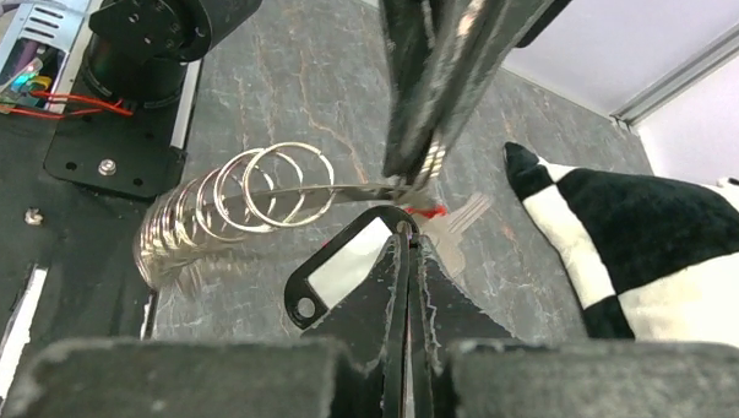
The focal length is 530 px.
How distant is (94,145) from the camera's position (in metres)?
0.371

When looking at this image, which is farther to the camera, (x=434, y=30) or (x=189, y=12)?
(x=189, y=12)

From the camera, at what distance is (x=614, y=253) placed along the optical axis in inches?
21.11

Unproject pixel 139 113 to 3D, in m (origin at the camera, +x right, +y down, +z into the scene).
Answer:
(-0.166, -0.070, 0.397)

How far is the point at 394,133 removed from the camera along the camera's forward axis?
14.9 centimetres

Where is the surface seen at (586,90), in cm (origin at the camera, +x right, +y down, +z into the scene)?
(37.3, -20.4, 87.2)

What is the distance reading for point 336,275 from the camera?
164 millimetres

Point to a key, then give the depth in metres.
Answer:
[333,270], 0.164 metres

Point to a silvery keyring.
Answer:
(229, 202)

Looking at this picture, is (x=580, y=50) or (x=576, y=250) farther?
(x=580, y=50)

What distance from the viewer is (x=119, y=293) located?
34.5 centimetres

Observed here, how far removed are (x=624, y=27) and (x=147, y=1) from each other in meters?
0.701

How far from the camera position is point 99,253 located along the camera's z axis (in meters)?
0.348

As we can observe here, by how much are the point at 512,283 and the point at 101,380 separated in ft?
1.723

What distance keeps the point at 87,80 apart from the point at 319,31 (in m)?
0.248

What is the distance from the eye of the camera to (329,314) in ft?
0.301

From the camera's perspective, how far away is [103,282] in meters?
0.342

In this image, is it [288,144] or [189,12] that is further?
[288,144]

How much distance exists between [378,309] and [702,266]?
493 millimetres
